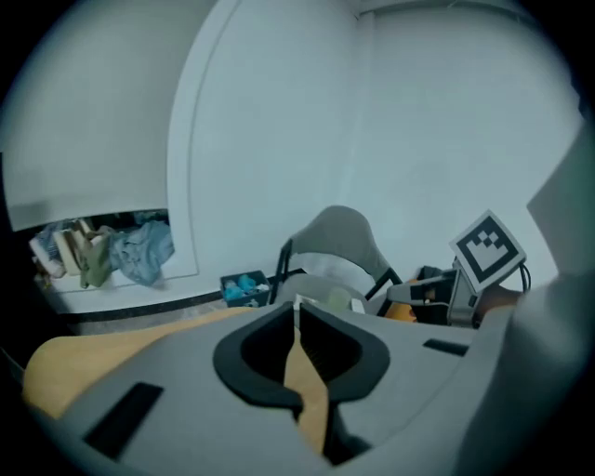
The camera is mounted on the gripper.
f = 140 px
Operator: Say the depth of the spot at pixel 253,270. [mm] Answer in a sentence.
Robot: The range from the camera to the spot at pixel 253,270 is 942 millimetres.
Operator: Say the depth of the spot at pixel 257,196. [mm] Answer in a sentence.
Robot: The range from the camera to the spot at pixel 257,196 is 741 millimetres.
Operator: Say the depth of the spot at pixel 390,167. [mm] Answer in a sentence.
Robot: The range from the camera to the spot at pixel 390,167 is 710 millimetres.
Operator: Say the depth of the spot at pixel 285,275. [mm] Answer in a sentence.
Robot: The range from the camera to the spot at pixel 285,275 is 697 millimetres.
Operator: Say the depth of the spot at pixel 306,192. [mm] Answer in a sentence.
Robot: The range from the camera to the spot at pixel 306,192 is 924 millimetres.
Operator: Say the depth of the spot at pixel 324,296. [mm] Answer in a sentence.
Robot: The range from the camera to the spot at pixel 324,296 is 579 millimetres.
